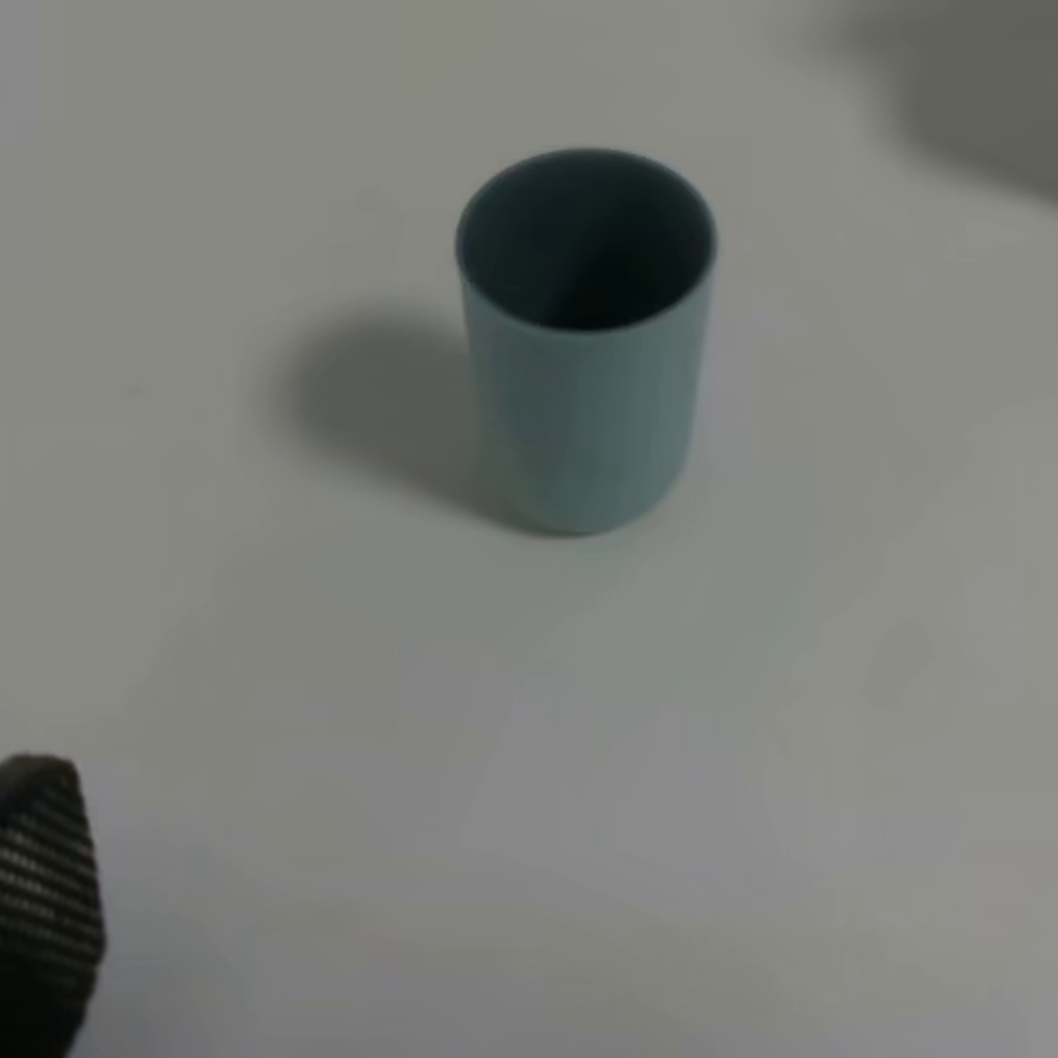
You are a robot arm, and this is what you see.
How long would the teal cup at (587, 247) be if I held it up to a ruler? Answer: I'd put the teal cup at (587, 247) at 10.6 cm.
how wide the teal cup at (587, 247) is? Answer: Somewhere near 5.7 cm.
